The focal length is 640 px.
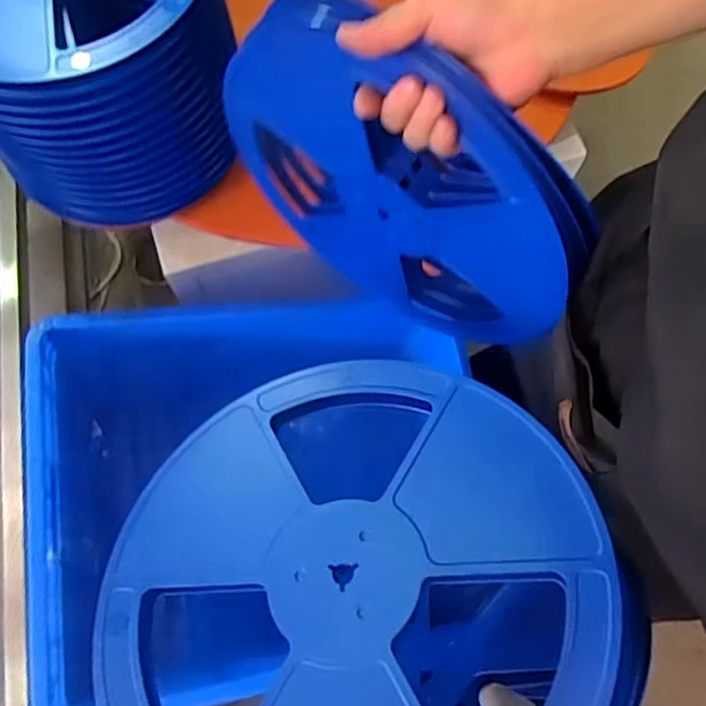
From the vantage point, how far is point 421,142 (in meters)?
0.406

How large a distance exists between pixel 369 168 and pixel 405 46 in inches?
5.03

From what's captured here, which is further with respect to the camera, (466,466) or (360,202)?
(360,202)

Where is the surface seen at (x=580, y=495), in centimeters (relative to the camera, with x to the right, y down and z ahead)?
(14.6, 9.1, 40.2)

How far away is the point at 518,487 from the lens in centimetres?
41.3

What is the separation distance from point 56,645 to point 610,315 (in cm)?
70.4

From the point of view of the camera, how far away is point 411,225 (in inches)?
20.44

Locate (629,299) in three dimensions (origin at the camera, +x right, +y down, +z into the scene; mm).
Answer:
(179, -34, 405)

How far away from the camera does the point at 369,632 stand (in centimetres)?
37.5

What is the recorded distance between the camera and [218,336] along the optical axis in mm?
950

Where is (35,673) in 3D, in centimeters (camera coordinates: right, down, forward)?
(-34.8, 35.3, 70.6)

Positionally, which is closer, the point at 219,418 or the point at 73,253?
the point at 219,418

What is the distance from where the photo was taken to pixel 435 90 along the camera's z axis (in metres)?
0.376

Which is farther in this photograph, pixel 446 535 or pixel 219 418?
pixel 219 418

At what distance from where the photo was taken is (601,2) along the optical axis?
0.338 meters

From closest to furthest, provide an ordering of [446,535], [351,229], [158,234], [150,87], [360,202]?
[446,535] → [360,202] → [351,229] → [150,87] → [158,234]

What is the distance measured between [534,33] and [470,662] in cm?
40.7

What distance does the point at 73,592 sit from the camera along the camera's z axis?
3.123ft

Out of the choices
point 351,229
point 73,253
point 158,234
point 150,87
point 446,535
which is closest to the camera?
point 446,535

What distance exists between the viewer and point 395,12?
366 mm

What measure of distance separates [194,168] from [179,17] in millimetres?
218

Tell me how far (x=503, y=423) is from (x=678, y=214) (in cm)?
20.4

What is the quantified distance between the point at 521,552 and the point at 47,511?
0.626m
